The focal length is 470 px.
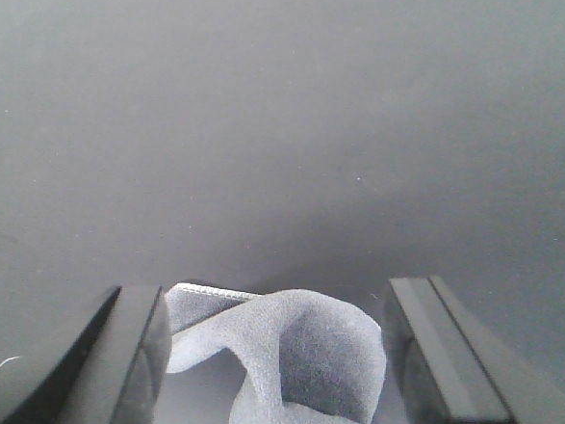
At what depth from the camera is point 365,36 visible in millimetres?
444

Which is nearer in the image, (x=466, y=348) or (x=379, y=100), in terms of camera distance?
(x=466, y=348)

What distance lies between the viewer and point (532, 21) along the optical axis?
0.441 meters

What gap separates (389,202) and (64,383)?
1.054ft

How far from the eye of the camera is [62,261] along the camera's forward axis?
0.370 m

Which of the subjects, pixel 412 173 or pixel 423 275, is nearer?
pixel 423 275

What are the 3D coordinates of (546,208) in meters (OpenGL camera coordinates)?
(0.201, 0.003, -0.369)

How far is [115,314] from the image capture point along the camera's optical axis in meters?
0.096

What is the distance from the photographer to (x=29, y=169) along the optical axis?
40.3 cm

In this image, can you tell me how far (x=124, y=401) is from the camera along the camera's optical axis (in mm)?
78

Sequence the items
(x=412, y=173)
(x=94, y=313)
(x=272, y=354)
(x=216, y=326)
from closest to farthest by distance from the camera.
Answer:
1. (x=94, y=313)
2. (x=272, y=354)
3. (x=216, y=326)
4. (x=412, y=173)

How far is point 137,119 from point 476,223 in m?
0.296

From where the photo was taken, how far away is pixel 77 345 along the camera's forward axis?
0.086 meters

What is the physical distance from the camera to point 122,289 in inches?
4.14

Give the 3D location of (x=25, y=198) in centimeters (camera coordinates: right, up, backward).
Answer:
(-21.3, 1.1, -39.2)

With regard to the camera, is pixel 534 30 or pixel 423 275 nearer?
pixel 423 275

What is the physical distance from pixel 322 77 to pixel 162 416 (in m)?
0.303

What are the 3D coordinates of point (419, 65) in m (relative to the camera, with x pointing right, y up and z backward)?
(0.123, 0.132, -0.428)

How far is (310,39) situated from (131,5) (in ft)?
0.615

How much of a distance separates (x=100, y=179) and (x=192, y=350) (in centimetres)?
17.5

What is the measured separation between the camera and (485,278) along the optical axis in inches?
13.82

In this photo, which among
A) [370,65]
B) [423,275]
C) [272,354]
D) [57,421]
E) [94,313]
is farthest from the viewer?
[370,65]

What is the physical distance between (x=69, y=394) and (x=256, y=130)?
13.48 inches
